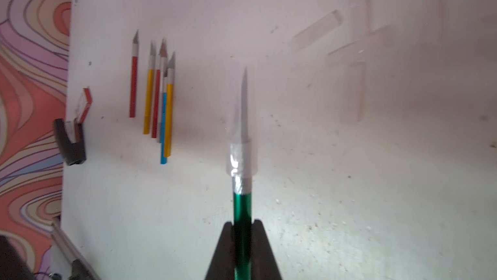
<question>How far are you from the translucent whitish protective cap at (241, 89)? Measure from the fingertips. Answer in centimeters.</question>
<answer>15.8 cm.</answer>
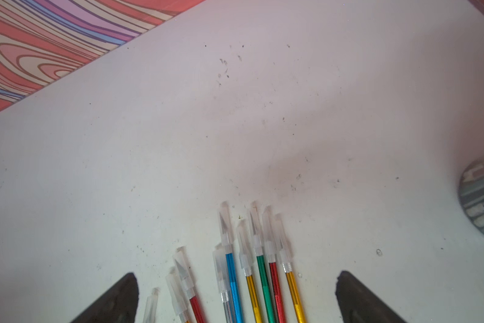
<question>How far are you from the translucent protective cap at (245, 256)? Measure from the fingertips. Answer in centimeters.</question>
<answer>13.7 cm.</answer>
